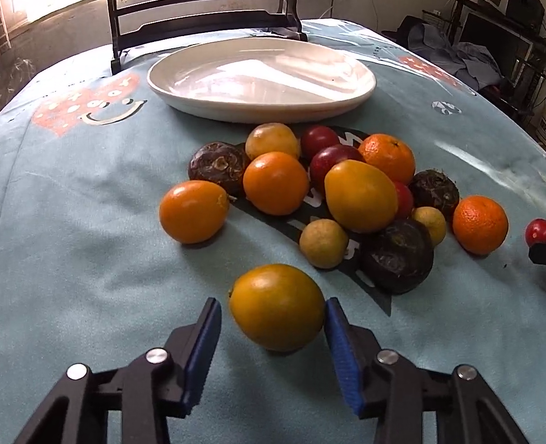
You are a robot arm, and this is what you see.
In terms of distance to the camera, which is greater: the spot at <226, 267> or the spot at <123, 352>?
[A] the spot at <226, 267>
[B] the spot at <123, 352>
[A] the spot at <226, 267>

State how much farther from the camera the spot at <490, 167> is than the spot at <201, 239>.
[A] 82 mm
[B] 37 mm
[A] 82 mm

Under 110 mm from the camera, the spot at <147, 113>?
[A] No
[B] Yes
[A] No

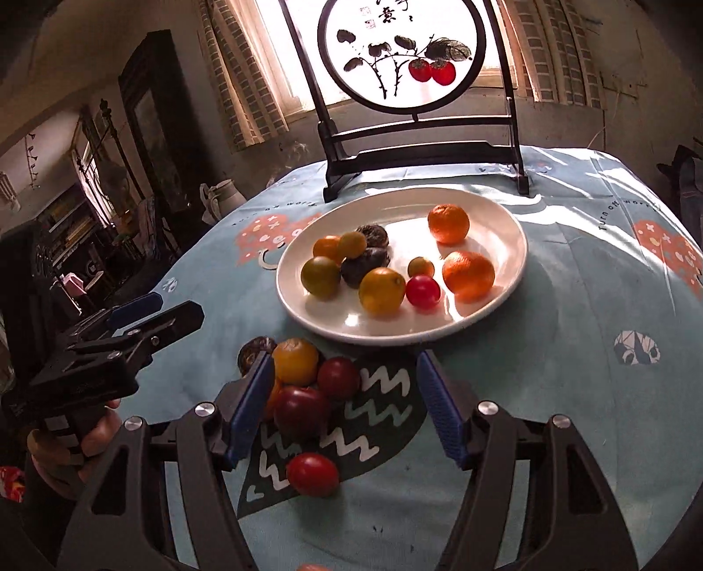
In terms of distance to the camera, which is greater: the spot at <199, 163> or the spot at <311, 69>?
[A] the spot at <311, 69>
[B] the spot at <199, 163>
[B] the spot at <199, 163>

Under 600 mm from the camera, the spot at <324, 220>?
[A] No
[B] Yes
[B] Yes

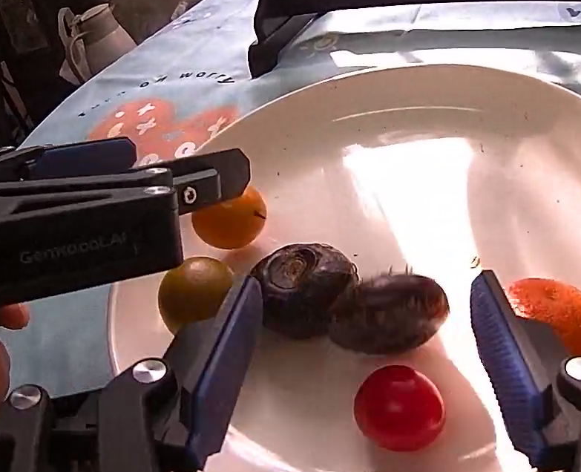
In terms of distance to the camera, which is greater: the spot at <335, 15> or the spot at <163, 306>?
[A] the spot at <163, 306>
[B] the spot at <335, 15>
[B] the spot at <335, 15>

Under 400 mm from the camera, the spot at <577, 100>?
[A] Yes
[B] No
[A] Yes

